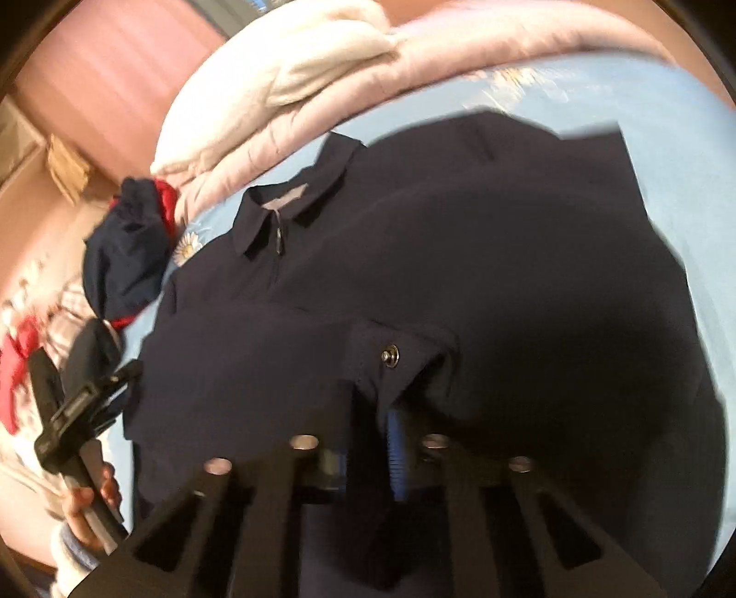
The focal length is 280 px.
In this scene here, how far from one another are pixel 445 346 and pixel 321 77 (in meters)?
0.339

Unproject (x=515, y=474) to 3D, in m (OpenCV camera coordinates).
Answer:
(0.041, 0.043, 0.063)

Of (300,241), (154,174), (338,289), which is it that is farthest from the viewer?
(154,174)

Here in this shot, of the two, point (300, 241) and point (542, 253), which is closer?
point (542, 253)

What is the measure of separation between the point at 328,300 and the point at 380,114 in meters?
0.234

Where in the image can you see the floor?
(17, 524)

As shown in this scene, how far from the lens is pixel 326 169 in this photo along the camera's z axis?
0.741ft

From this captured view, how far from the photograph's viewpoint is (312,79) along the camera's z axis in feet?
0.834

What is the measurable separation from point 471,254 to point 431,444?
3.39 inches

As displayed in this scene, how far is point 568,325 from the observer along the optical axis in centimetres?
9.4

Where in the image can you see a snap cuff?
[391, 357]

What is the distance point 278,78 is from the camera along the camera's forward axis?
248 millimetres

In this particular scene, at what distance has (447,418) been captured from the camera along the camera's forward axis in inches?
4.14

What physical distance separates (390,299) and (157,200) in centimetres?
50.5

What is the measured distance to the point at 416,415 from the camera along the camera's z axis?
0.096 m

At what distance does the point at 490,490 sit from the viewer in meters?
0.062

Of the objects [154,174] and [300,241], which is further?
[154,174]

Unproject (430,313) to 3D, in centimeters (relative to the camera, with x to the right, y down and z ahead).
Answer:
(2.9, -0.1, 12.9)

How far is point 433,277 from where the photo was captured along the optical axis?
0.133m
